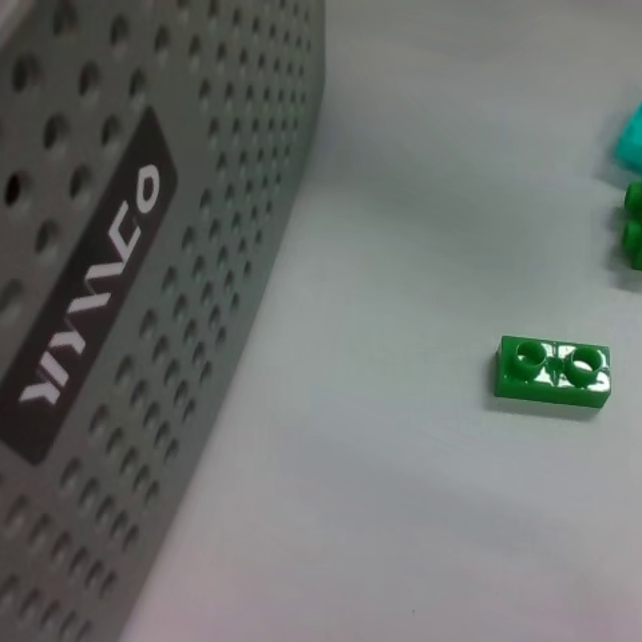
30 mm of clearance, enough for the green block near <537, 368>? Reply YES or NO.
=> YES.
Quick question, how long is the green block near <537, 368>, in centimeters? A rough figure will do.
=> 3 cm.
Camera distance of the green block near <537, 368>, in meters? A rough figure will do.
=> 0.23 m.
